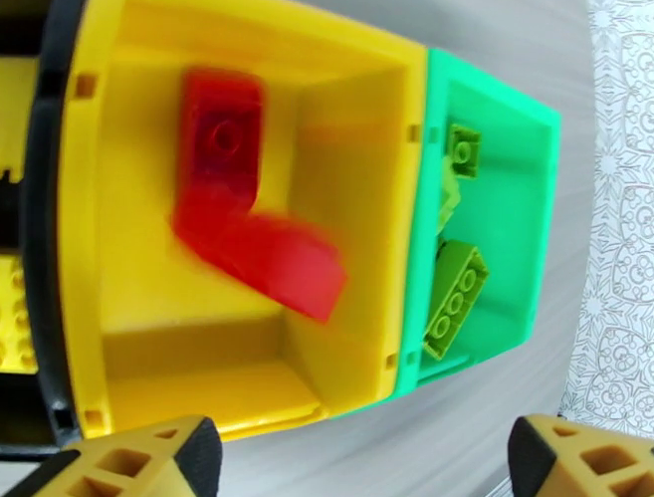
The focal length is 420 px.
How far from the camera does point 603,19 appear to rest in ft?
1.328

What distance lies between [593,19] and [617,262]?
349mm

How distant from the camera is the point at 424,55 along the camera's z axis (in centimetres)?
14.0

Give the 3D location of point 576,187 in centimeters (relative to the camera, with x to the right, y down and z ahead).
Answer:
(29.0, -7.1, 42.1)

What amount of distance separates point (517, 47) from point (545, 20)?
81mm

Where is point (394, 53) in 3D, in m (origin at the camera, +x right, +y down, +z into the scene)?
(0.023, -0.067, 0.132)

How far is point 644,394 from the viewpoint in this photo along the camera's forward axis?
0.467 m

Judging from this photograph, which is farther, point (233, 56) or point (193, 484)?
point (233, 56)

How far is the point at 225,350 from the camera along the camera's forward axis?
0.662ft

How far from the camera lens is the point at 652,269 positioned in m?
0.440

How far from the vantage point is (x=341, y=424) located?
268mm

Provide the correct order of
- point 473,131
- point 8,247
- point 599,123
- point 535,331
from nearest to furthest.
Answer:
point 8,247 < point 473,131 < point 535,331 < point 599,123

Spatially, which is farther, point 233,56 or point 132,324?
point 132,324

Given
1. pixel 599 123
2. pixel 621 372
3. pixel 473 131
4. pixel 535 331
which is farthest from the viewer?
pixel 621 372

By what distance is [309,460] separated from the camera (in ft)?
0.844

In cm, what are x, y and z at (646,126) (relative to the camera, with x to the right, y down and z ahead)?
(41.6, -16.0, 40.5)

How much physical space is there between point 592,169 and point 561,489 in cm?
50.6

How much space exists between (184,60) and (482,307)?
22.0 centimetres

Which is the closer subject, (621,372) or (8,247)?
(8,247)

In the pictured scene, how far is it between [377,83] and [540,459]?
136mm

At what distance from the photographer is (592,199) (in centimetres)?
46.2

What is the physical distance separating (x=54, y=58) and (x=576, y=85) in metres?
0.490

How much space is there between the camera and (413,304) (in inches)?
6.27
